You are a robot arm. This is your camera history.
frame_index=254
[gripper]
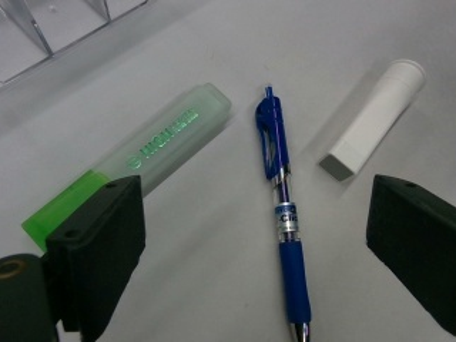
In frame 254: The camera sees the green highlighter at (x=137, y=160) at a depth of 0.16m.
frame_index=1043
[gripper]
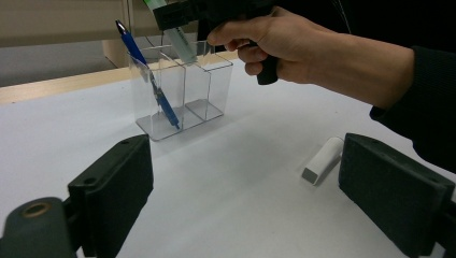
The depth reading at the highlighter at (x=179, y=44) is 0.29m.
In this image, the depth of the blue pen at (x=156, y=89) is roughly 0.26m.
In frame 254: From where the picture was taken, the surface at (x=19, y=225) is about 0.15m away.
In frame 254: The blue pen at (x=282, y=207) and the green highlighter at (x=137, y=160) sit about 0.08m from each other.
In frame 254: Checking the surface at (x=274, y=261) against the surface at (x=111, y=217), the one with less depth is the surface at (x=111, y=217).
